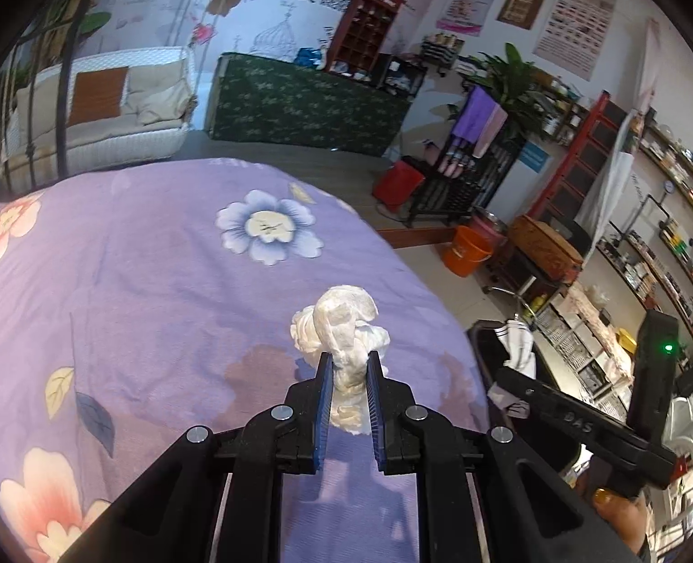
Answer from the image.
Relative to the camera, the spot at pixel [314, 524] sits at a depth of 12.6 centimetres.
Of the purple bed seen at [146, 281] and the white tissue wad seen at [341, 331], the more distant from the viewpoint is the purple bed.
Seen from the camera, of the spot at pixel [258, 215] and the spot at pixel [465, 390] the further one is the spot at pixel [258, 215].
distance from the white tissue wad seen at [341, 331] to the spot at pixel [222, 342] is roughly 14.3 centimetres
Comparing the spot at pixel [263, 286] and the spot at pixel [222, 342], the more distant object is the spot at pixel [263, 286].
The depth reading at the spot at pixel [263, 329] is 24.2 centimetres.
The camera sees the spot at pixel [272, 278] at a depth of 29.8 centimetres.
